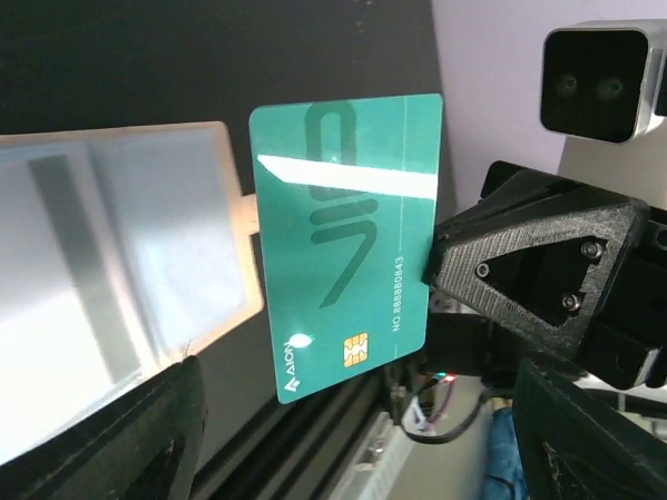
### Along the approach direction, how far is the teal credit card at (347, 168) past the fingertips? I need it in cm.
3.5 centimetres.

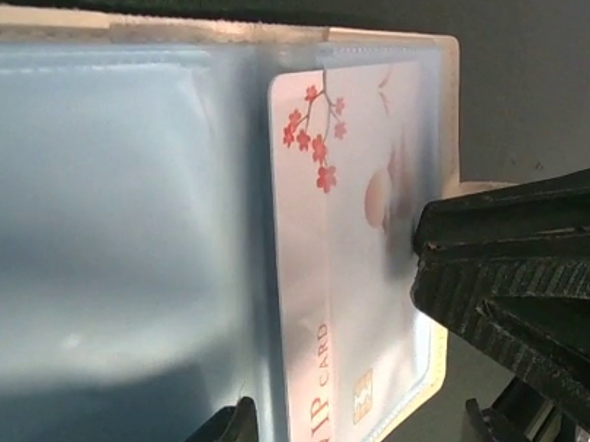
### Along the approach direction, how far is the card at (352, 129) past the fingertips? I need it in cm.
4.3 centimetres.

